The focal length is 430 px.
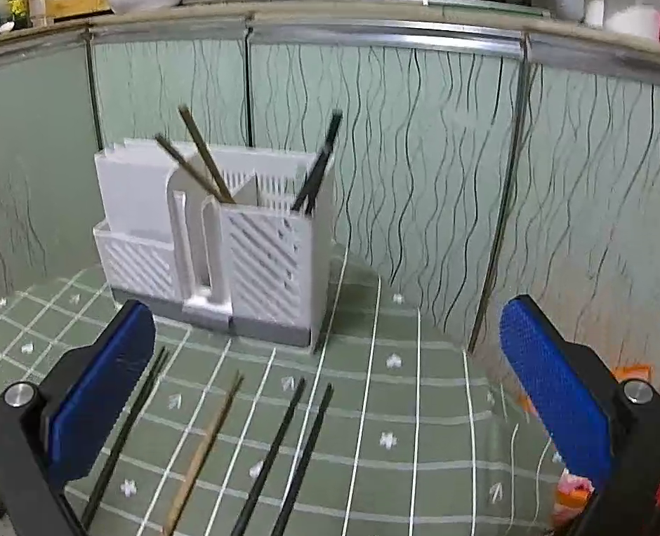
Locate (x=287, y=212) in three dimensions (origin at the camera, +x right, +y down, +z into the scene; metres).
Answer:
(-0.034, -0.044, 0.344)

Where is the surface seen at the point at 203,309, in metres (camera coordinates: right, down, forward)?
(-0.126, 0.044, 0.425)

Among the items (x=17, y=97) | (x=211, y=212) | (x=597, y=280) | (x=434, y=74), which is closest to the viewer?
(x=211, y=212)

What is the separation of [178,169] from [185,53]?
18.27 inches

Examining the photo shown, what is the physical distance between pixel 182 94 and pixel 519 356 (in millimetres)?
803

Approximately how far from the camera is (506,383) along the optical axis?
789 mm

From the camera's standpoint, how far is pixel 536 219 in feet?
1.960

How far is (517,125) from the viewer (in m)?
0.538

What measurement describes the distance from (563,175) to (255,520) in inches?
22.27

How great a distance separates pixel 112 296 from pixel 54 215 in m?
0.576

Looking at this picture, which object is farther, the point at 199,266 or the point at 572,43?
the point at 572,43

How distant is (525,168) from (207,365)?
1.609ft

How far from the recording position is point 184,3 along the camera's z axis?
0.730 metres

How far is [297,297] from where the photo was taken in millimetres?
392

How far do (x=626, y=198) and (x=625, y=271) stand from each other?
12.7 cm

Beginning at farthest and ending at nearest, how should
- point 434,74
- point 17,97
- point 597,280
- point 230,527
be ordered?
point 17,97
point 597,280
point 434,74
point 230,527

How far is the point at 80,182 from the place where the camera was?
897mm

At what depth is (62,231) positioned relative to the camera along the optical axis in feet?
2.905

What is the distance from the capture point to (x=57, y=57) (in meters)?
0.716

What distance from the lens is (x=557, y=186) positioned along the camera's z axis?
558 millimetres

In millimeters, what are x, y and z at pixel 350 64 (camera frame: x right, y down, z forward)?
(32, -305, 597)

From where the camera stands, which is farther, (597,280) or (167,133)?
(167,133)

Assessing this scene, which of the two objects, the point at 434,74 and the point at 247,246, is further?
the point at 434,74
